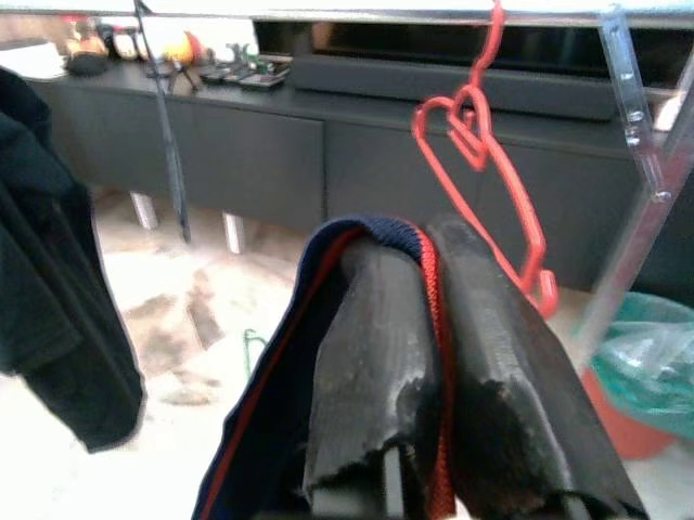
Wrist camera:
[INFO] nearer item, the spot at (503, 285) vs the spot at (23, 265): the spot at (503, 285)
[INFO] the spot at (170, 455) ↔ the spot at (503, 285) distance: 992 millimetres
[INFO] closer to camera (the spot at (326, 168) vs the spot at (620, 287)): the spot at (620, 287)
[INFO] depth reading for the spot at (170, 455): 883 millimetres
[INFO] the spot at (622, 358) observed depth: 798 millimetres
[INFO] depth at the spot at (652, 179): 382 millimetres
